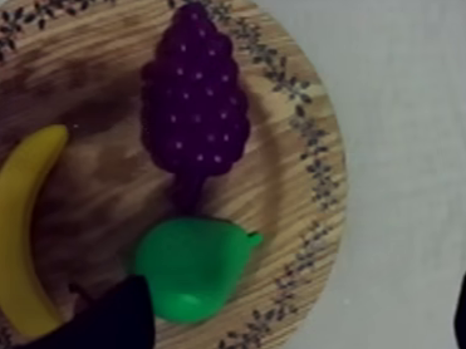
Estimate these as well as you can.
### Trimming the picture from its right side, which would disappear sooner: the green pear or the yellow banana?
1: the yellow banana
2: the green pear
2

### In Hebrew reading order, which of the green pear or the yellow banana would be read first?
1: the yellow banana
2: the green pear
2

